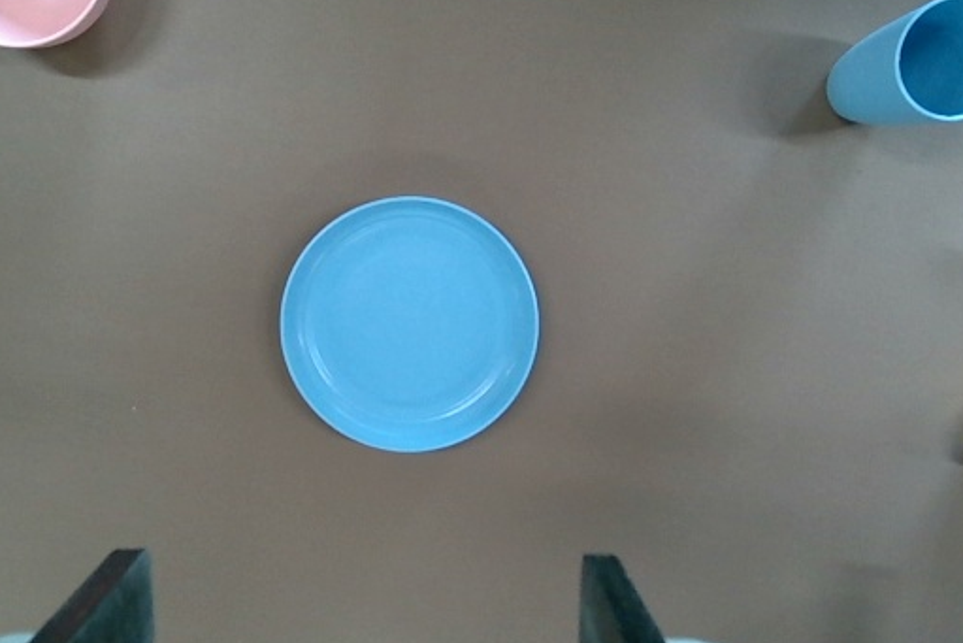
**hand lined up w/ the blue plate at (409, 302) to within 3.4cm?**
Yep

**Range to the blue plate at (409, 302) (cm)?**
~57.8cm

